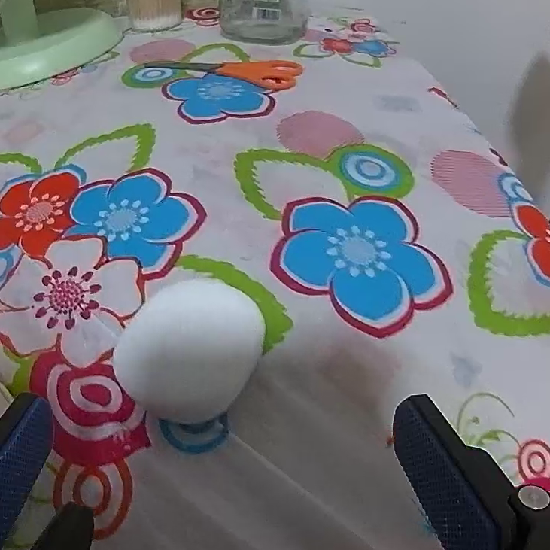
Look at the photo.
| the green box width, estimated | Not found |
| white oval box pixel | (x=189, y=345) |
